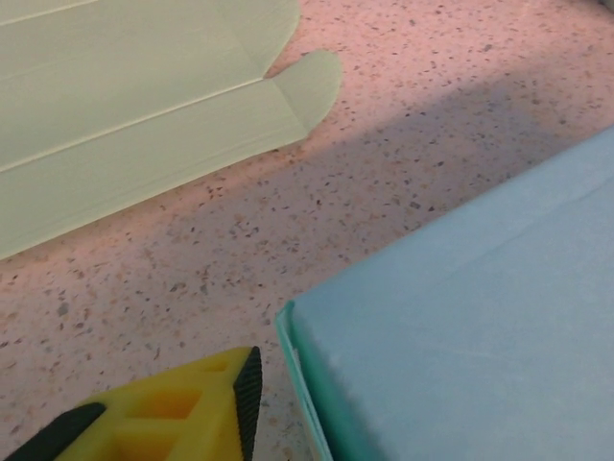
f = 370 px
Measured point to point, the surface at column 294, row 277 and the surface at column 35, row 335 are 101 millimeters apart.
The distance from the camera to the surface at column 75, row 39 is 198 millimeters.
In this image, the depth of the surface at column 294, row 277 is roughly 156 millimeters.
